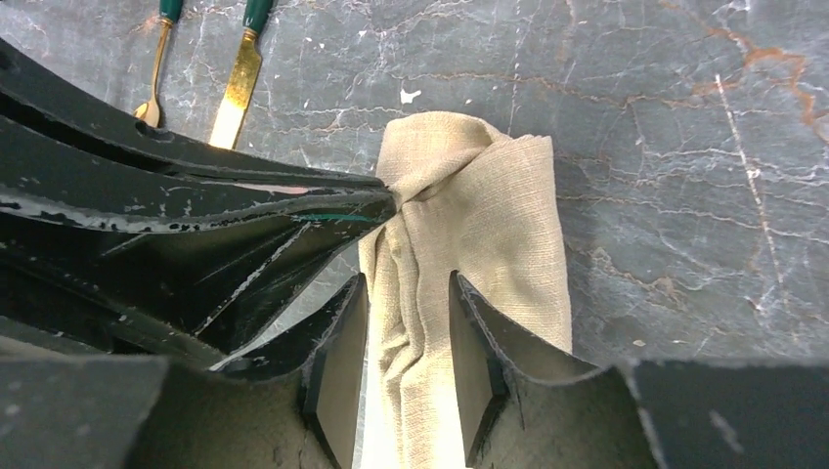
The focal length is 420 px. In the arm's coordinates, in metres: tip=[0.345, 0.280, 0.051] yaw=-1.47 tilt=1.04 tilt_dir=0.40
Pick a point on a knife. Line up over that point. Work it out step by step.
Knife: pixel (234, 114)
Spot straight below the gripper: (424, 282)
Offset right in the picture ≈ -0.139 m
Offset up in the picture ≈ 0.097 m
Picture right, in the arm's axes = (cos(yaw), sin(yaw)) = (cos(-1.47), sin(-1.47)) = (0.101, -0.995)
Picture up, in the arm's axes = (-sin(yaw), cos(yaw)) = (0.995, 0.101)
Move = offset right × picture right + offset up × picture up = -0.139 × (0.101, -0.995) + 0.097 × (0.995, 0.101) = (0.082, 0.148) m
Goal = tip + move = (0.345, 0.280) + (0.082, 0.148) = (0.427, 0.428) m
Length of the move = √(0.082² + 0.148²) = 0.169 m
Lined up before moving (within 0.02 m)? 0.169 ≥ 0.02, so no
